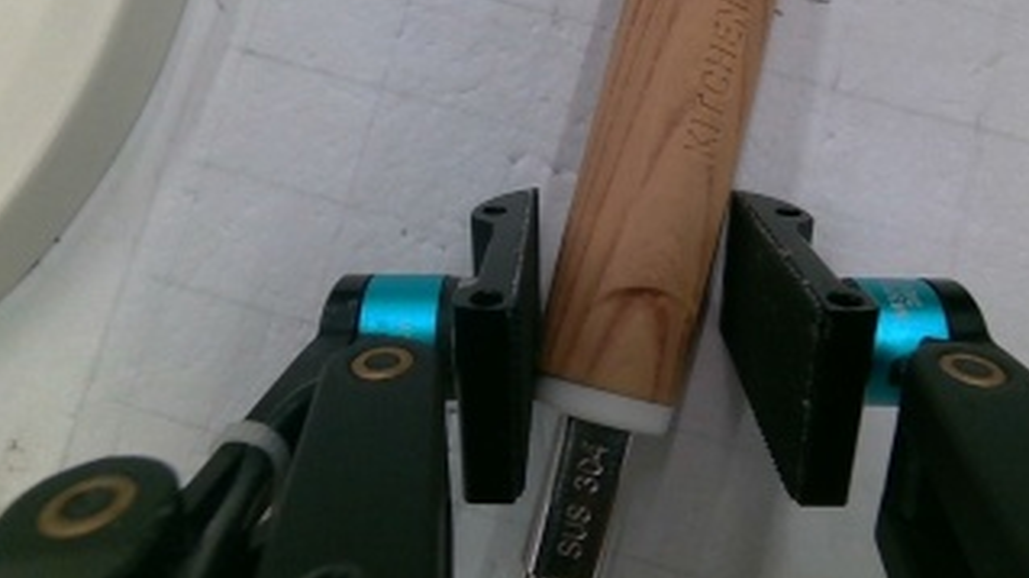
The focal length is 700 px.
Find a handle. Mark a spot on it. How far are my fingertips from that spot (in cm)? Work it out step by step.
Where the fingertips would meet: pixel (627, 266), depth: about 11.4 cm
Handle: pixel (646, 214), depth: about 9.0 cm
Ahead = object depth - fingertip depth = 9.0 - 11.4 = -2.4 cm
Right of the fingertips: about 0.0 cm
Down from the fingertips: about -0.8 cm
Distance = sqrt(ahead^2 + right^2 + down^2) = sqrt((-2.4)^2 + 0.0^2 + (-0.8)^2) = 2.5 cm
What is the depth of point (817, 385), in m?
0.07
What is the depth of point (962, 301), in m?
0.07
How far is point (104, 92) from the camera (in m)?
0.11
